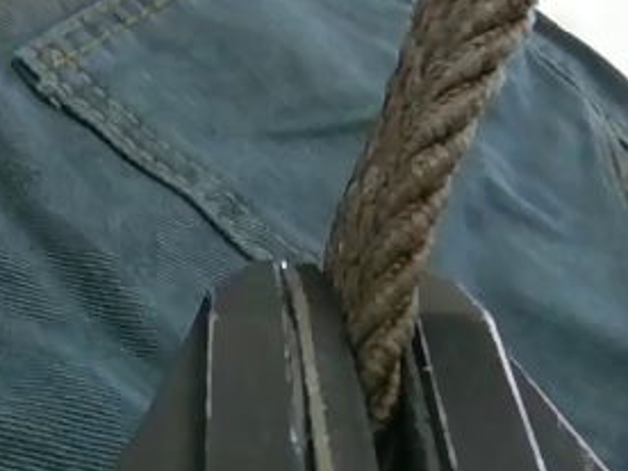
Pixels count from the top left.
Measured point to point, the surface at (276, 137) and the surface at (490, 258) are 6 cm apart.
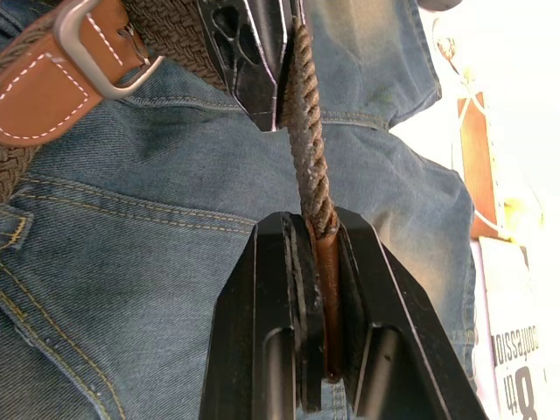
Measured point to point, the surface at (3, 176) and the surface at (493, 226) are 48 cm apart.
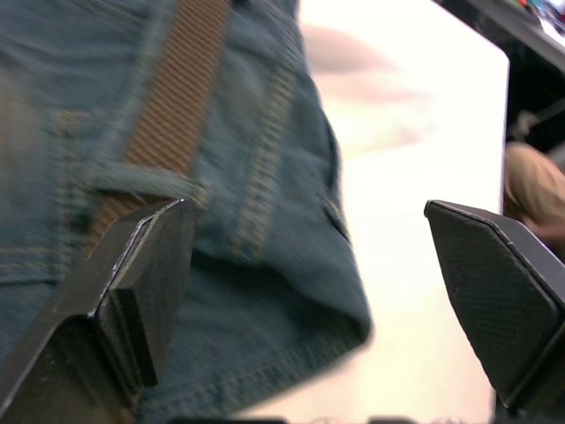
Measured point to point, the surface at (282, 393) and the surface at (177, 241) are 9 cm apart.
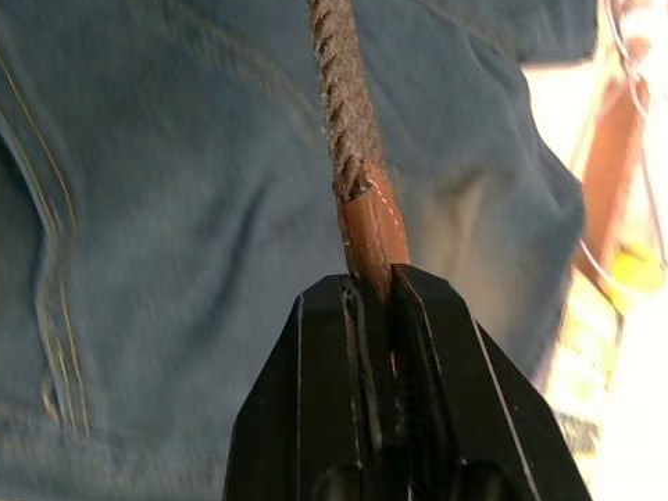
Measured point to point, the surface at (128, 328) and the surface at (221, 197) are 5 cm apart.
